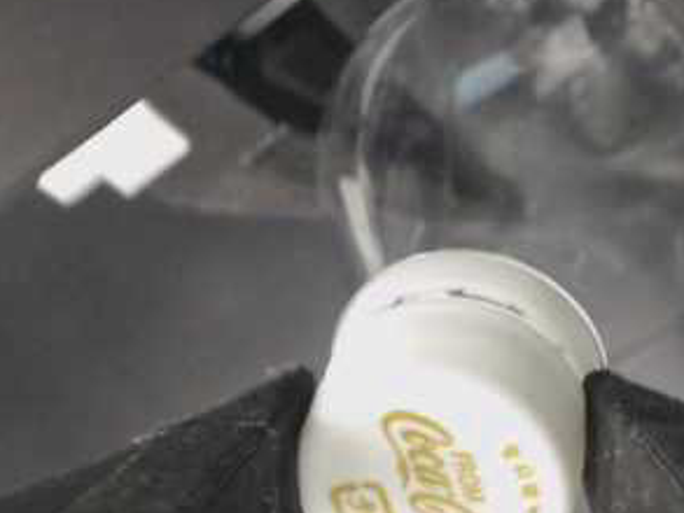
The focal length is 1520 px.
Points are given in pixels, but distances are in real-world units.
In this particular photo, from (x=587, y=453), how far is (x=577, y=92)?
0.239 ft

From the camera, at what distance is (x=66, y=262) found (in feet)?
1.27

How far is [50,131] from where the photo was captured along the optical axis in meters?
0.15

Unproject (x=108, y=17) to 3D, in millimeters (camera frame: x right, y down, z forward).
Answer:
(-21, -22, 143)

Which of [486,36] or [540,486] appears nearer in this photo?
[540,486]

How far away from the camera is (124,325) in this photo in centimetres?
39.0

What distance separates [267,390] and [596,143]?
8.5cm

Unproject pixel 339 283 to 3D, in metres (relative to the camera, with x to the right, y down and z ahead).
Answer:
(-0.001, 0.007, 0.370)

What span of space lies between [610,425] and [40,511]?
5.6 centimetres

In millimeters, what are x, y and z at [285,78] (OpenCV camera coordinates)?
(-9, -30, 259)

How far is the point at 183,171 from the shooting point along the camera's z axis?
0.25 m

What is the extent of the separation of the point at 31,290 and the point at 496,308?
0.831 ft

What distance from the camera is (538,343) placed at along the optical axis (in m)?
0.16

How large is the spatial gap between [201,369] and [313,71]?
0.457ft

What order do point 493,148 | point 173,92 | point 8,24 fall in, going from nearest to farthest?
1. point 8,24
2. point 493,148
3. point 173,92

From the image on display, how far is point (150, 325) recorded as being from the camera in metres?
0.39

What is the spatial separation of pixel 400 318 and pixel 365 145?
6.5 cm

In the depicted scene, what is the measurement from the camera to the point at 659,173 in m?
0.21

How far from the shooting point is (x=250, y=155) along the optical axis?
254mm

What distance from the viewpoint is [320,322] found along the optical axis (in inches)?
14.78

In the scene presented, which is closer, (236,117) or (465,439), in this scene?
(465,439)

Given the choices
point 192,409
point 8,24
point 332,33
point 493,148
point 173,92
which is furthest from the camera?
point 192,409

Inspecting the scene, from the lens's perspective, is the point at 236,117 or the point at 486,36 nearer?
the point at 486,36
